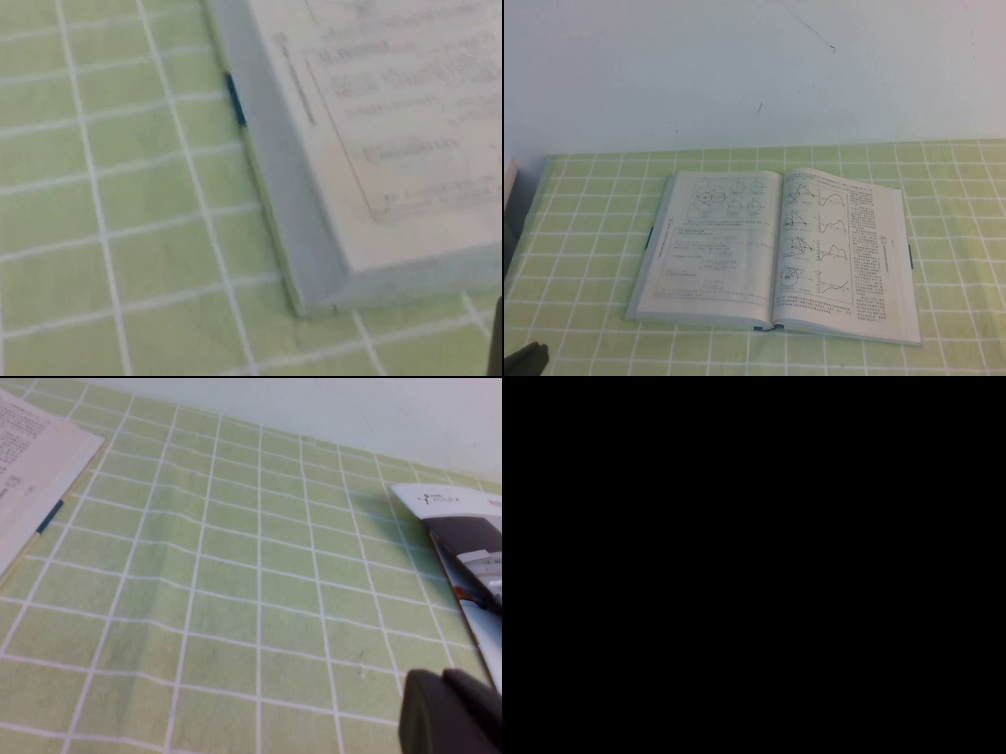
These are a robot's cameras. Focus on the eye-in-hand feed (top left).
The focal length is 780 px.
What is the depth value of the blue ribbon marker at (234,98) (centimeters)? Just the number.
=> 39.7
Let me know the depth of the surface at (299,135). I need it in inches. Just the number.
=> 14.2
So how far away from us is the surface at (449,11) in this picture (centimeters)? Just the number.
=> 41.5
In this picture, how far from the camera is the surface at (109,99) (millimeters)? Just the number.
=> 397
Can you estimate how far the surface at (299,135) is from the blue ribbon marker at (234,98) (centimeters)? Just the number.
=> 5.2
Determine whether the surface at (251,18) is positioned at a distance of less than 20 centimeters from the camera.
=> No
